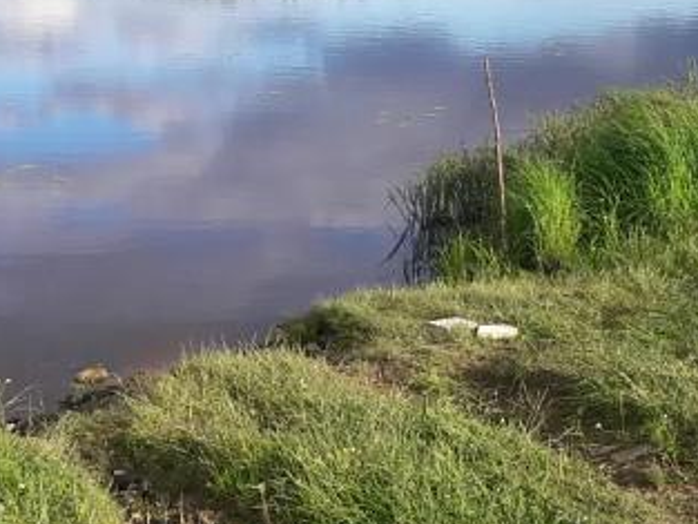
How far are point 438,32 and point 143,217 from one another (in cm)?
1642

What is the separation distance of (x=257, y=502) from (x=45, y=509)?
3.10 ft

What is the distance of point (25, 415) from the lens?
9.60 metres

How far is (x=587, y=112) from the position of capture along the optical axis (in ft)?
49.3

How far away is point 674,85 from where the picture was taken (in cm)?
1693

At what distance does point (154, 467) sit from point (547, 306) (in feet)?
11.1

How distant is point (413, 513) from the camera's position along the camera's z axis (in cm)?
520

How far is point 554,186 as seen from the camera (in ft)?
38.6

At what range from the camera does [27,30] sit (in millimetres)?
35221

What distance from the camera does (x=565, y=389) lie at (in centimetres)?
688

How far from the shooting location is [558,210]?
11.5m

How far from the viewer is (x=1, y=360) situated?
11.4 meters

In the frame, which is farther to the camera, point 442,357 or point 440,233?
point 440,233

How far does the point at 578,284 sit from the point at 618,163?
345 cm

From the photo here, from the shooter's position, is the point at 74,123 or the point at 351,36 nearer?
the point at 74,123

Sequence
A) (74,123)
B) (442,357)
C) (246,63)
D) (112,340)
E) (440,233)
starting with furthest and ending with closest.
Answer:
(246,63) → (74,123) → (440,233) → (112,340) → (442,357)

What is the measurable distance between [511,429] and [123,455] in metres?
1.98

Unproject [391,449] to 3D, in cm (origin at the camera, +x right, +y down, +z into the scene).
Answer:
(19, 84, 574)

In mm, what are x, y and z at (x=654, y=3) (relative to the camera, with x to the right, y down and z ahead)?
(8387, -7092, 33748)

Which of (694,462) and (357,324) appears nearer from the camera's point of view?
(694,462)

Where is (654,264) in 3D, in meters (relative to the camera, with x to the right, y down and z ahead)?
(2.27, 0.01, 9.30)

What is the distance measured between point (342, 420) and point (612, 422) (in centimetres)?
139

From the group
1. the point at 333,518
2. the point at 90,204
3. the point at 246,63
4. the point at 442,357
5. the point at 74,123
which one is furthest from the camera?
the point at 246,63
